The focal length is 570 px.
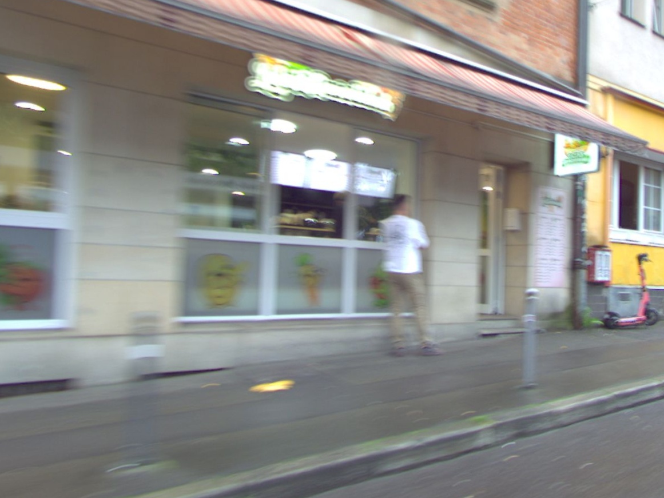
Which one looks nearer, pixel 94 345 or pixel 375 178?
pixel 94 345

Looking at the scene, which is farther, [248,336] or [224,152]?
[224,152]

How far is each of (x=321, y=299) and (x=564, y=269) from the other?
14.1 feet

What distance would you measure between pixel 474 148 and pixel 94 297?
16.7 ft

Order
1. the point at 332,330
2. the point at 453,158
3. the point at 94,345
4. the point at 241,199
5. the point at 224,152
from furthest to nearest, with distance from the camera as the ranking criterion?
the point at 241,199, the point at 224,152, the point at 453,158, the point at 332,330, the point at 94,345

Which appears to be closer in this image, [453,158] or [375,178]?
[453,158]

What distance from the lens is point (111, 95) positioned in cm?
531

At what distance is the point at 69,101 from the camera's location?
5.31m

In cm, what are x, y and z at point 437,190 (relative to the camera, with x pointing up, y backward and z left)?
(74, -735, -139)

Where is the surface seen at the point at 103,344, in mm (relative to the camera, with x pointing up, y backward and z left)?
(-816, -5181, 2019)

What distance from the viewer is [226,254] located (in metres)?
6.17

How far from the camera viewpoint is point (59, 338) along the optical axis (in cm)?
505

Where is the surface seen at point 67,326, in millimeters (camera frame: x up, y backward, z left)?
(-669, -5268, 2367)

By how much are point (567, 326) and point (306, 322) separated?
4.66m

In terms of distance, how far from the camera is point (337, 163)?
1040 centimetres

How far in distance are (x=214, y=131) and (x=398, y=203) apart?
2.85 m

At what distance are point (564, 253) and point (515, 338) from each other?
203 centimetres

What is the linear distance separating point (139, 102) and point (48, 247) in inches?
59.3

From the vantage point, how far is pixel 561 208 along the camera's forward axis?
8.76 metres

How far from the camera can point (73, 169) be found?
17.5 feet

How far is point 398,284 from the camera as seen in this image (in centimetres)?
664

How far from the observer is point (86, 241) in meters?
5.17

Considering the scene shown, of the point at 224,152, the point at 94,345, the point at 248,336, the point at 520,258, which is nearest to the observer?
the point at 94,345
